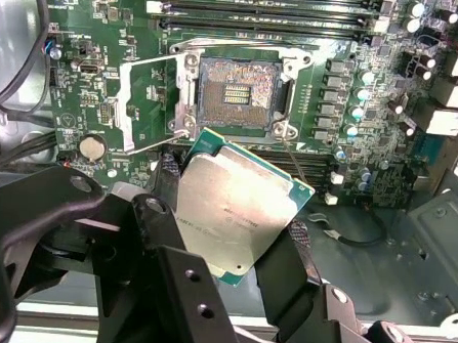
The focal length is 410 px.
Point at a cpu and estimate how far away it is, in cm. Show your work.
Position in the image: (241, 200)
Edges: (179, 183), (275, 238)
Size in the image = sqrt((275 - 179)**2 + (238 - 183)**2) = 111 px
Real size ~ 4.1 cm
Distance from the camera = focal length * real size / size in the image = 410 * 4.1 / 111 = 15.1 cm
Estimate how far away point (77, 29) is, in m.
0.28
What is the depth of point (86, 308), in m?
0.23
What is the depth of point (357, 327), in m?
0.11
